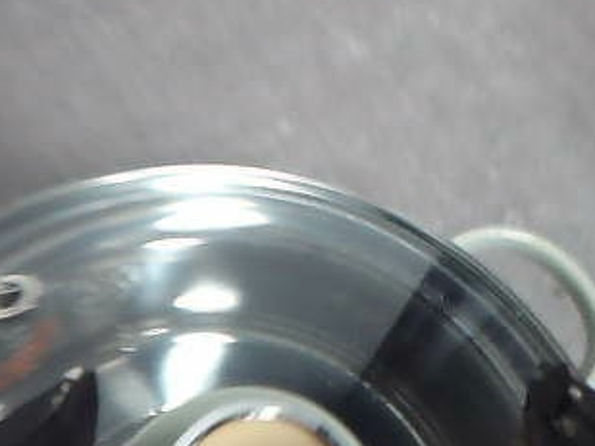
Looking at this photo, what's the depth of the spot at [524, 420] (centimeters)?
Estimated at 29.0 centimeters.
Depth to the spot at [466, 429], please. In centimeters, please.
30.6 centimeters or so.
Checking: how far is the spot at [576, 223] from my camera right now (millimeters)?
About 469 millimeters.
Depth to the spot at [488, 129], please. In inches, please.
That's 19.4 inches.
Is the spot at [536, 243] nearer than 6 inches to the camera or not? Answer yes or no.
No.
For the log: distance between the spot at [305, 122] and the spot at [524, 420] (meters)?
I'd say 0.235 meters.
